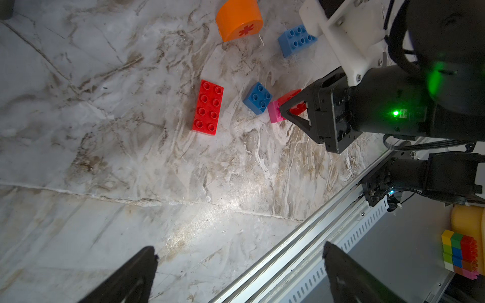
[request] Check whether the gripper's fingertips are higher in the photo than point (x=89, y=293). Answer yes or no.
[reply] yes
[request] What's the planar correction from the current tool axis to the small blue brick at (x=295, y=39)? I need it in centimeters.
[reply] right: 9.2 centimeters, up: 12.3 centimeters
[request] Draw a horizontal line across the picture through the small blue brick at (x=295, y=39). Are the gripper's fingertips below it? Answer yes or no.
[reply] yes
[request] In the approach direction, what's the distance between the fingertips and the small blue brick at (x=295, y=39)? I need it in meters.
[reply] 0.269 meters
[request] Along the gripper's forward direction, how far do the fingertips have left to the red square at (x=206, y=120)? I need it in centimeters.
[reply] 16.1 centimeters
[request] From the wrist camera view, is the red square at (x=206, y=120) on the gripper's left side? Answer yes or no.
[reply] yes
